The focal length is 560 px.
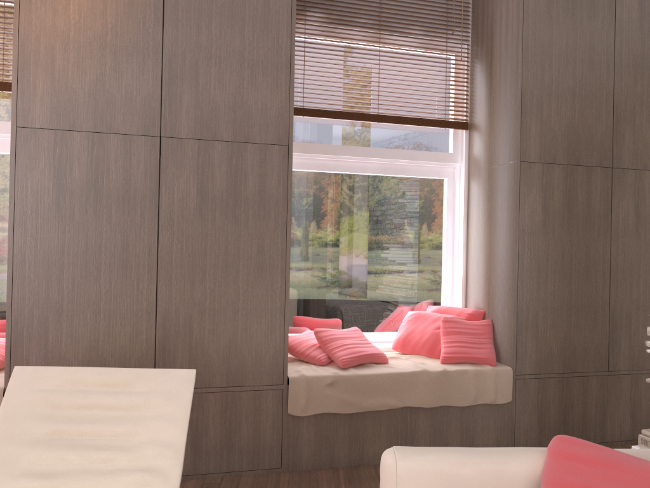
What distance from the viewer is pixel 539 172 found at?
11.5 ft

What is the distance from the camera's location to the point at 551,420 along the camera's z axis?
11.6ft

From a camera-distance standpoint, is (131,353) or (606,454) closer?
(606,454)

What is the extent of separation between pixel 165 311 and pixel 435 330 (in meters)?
1.75

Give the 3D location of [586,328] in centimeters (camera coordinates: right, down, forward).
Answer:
(167, 54, 360)

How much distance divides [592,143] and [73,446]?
3353 millimetres

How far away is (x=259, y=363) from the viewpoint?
307 centimetres

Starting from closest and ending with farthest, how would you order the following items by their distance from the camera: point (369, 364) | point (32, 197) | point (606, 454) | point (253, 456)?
point (606, 454)
point (32, 197)
point (253, 456)
point (369, 364)

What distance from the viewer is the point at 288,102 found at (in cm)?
311

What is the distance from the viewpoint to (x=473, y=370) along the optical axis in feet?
11.1

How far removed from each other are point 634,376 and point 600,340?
1.20ft

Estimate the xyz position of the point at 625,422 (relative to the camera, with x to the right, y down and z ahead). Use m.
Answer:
(1.96, 1.16, 3.67)

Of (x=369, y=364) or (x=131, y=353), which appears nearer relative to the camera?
(x=131, y=353)

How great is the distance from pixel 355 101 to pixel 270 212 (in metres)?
1.20

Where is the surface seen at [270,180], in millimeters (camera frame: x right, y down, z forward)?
(-297, -346, 3081)

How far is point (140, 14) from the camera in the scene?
2907 mm

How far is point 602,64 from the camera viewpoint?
363 centimetres

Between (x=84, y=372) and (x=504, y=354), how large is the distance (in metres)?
2.49

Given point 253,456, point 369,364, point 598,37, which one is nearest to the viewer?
point 253,456

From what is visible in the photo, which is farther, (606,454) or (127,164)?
(127,164)

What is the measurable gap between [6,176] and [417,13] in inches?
114

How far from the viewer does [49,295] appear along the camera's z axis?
9.18 feet

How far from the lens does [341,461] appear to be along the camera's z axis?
10.4ft
